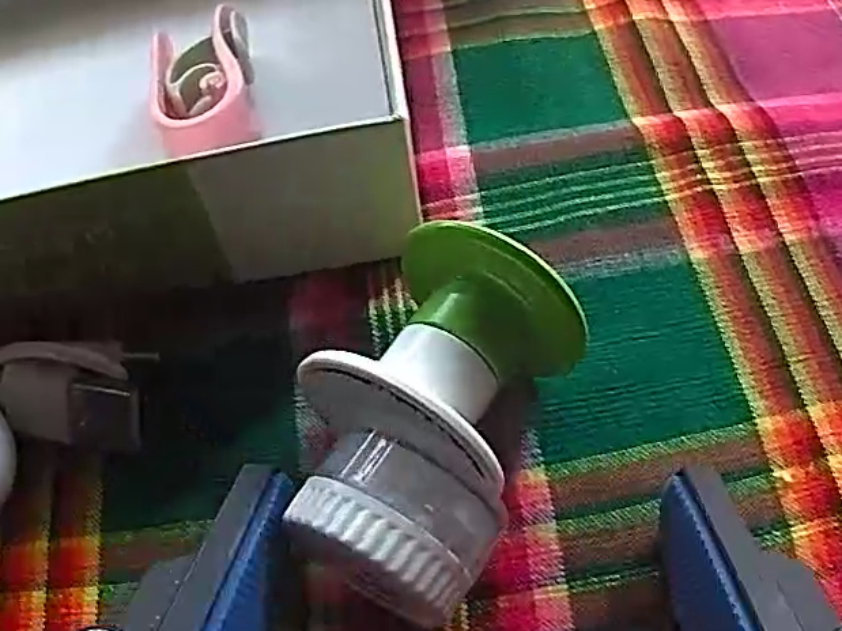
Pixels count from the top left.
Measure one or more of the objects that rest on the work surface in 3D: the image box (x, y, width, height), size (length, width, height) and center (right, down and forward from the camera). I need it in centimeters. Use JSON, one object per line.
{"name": "green and white grinder", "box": [284, 220, 304, 408], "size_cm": [5.3, 3.3, 2.7], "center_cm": [0.1, 1.7, 12.3]}

